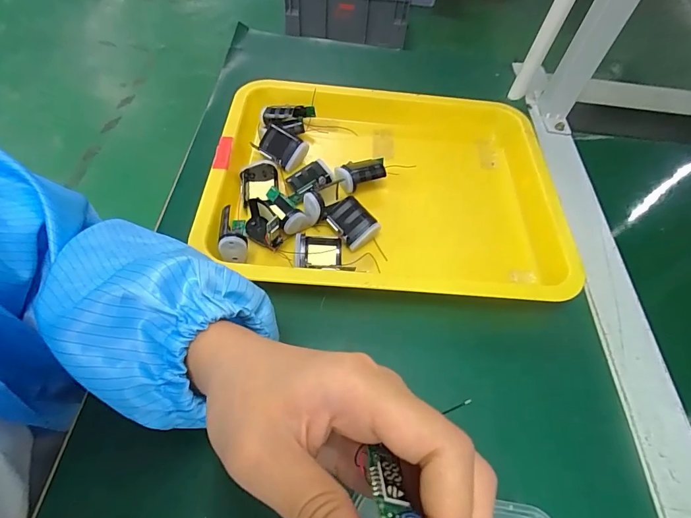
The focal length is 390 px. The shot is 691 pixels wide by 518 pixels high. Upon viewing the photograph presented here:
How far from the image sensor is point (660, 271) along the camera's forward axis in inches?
32.49

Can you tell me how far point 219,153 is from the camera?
375 millimetres

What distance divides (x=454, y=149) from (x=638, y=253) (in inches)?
24.91

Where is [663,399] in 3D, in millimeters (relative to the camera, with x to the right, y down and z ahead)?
(247, 109, 304)

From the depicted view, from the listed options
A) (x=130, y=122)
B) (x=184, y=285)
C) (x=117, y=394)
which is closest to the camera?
(x=117, y=394)

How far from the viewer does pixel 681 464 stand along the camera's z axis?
0.28 meters

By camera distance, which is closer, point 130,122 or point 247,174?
point 247,174

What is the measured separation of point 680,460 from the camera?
28.1cm

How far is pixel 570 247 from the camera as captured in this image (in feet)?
1.11

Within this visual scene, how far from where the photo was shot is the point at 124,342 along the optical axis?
0.20m

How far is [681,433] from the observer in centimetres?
29.1

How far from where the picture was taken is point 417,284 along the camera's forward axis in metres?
0.31

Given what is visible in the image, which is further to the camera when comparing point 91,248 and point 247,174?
point 247,174

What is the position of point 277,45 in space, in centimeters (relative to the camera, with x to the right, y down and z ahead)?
(-9.6, -30.0, 55.0)

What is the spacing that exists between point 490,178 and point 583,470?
0.932 feet

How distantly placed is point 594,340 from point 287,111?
0.36m

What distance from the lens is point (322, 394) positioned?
0.14 m

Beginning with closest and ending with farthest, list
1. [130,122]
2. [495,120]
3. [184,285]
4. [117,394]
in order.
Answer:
1. [117,394]
2. [184,285]
3. [495,120]
4. [130,122]

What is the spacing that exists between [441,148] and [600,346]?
26.0cm

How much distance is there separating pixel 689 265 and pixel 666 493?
71.7 cm

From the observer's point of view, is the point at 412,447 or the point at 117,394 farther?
the point at 117,394

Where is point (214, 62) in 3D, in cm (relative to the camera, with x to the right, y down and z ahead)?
(-56.6, -85.1, 169.6)

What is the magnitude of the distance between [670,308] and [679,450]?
717 mm
